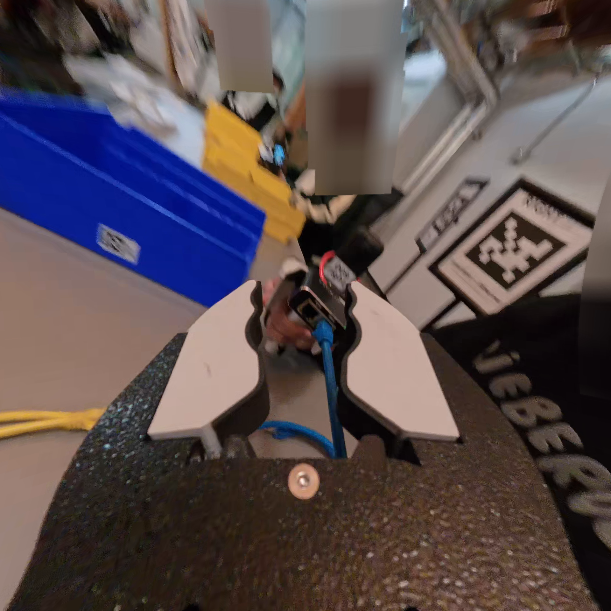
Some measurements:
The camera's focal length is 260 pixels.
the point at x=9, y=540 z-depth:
14 cm
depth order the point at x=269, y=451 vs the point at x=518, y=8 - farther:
The point at x=518, y=8
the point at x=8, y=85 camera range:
44 cm
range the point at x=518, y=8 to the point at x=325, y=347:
413 cm
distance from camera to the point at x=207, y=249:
30 cm
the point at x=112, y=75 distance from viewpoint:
89 cm
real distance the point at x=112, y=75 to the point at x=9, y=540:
130 cm
